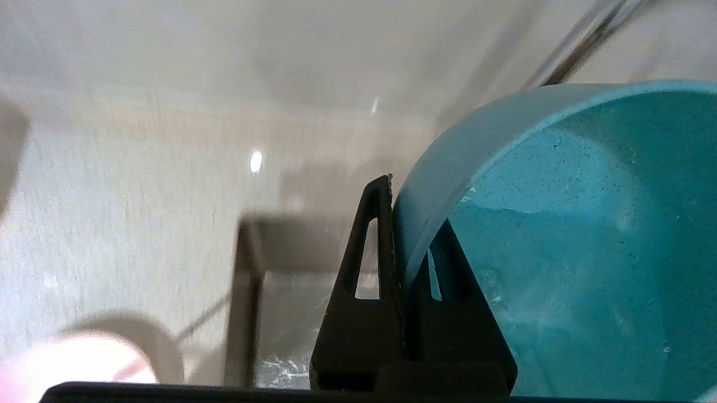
Estimate how far from the lens the light blue bowl at pixel x=560, y=251 is.
A: 27 inches B: 13 inches C: 6 inches D: 57 inches
Answer: C: 6 inches
Range to point x=220, y=359?
A: 4 inches B: 13 inches C: 2 inches D: 7 inches
Answer: B: 13 inches
How far is point x=664, y=285 from me, looking through this camera?
A: 6 inches B: 12 inches
Answer: A: 6 inches
Is point x=266, y=108 nearer the camera than point x=647, y=364, or is it the reverse?
A: point x=266, y=108 B: point x=647, y=364
Answer: B: point x=647, y=364
how far away is point x=54, y=215 from the light blue bowl at pixel x=560, y=251
A: 34 inches B: 24 inches C: 17 inches
Answer: C: 17 inches
Range to point x=55, y=218?
A: 26 inches B: 48 inches C: 14 inches D: 90 inches
Answer: C: 14 inches
How far is point x=150, y=339 from where the picture was taken?
A: 6 inches B: 13 inches
Answer: B: 13 inches
